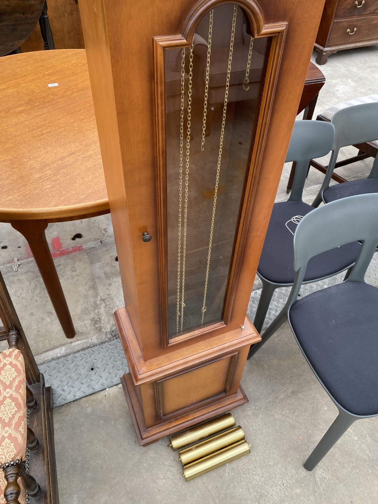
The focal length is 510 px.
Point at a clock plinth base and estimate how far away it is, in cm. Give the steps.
Pixel: (183, 379)
Opposite edges: (127, 399), (260, 340)
Apparent size = sqrt((260 - 127)^2 + (399 - 340)^2) = 145 px
True size ≈ 40.8 cm
Depth = focal length * true size / apparent size = 510 * 40.8 / 145 = 143.5 cm
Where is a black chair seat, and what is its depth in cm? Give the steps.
Pixel: (284, 248)
Opposite edges: (266, 235), (345, 268)
Apparent size = sqrt((345 - 266)^2 + (268 - 235)^2) = 86 px
True size ≈ 27.8 cm
Depth = focal length * true size / apparent size = 510 * 27.8 / 86 = 164.9 cm
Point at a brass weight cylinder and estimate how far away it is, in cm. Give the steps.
Pixel: (215, 460)
Opposite edges: (182, 475), (249, 445)
Apparent size = sqrt((249 - 182)^2 + (475 - 445)^2) = 73 px
True size ≈ 21.7 cm
Depth = focal length * true size / apparent size = 510 * 21.7 / 73 = 151.6 cm
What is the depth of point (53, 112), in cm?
159.5
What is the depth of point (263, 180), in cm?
105.7
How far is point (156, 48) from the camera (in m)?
0.847
